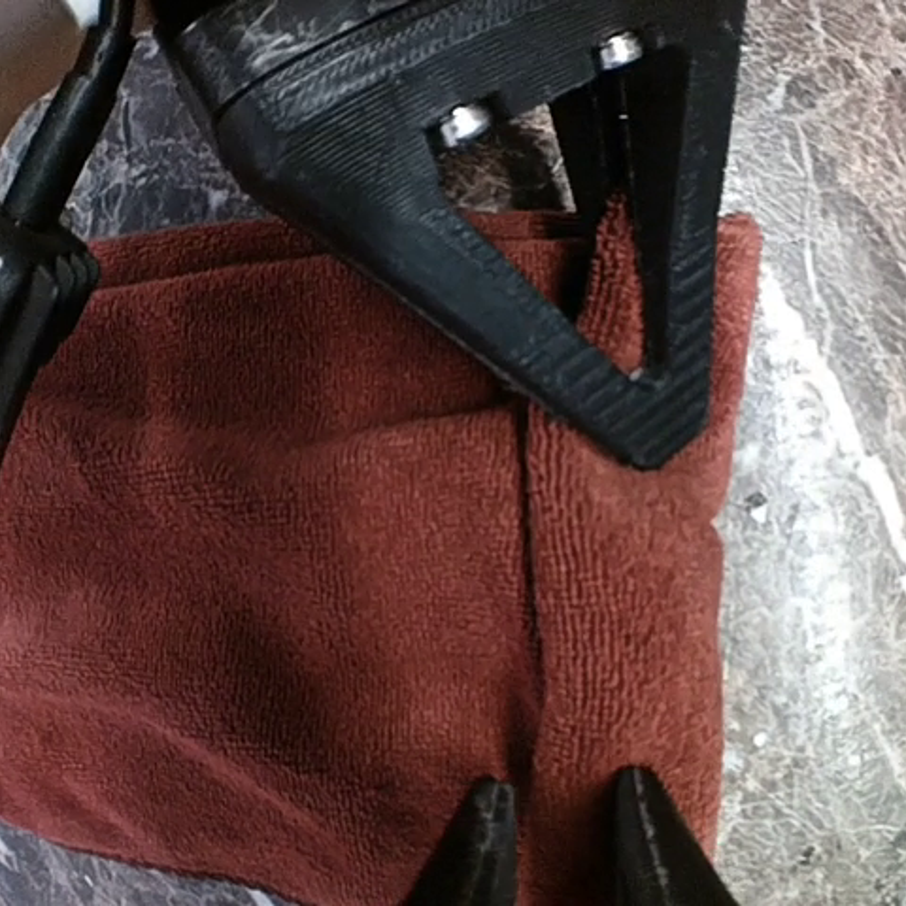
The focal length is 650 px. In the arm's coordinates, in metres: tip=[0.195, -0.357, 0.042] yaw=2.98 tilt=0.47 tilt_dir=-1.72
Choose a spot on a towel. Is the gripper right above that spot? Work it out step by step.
Towel: at (299, 584)
Spot straight below the gripper: (565, 795)
Offset right in the picture ≈ -0.047 m
Offset up in the picture ≈ 0.033 m
Picture right, in the arm's axes = (cos(yaw), sin(yaw)) = (cos(2.98), sin(2.98)) = (-0.987, 0.161)
Picture up, in the arm's axes = (-sin(yaw), cos(yaw)) = (-0.161, -0.987)
Move = offset right · picture right + offset up · picture up = -0.047 · (-0.987, 0.161) + 0.033 · (-0.161, -0.987) = (0.041, -0.040) m
Target = tip + move = (0.195, -0.357) + (0.041, -0.040) = (0.236, -0.397) m
Length of the move = √(0.041² + (-0.040)²) = 0.057 m
Lined up (within 0.02 m)? 0.057 ≥ 0.02, so no
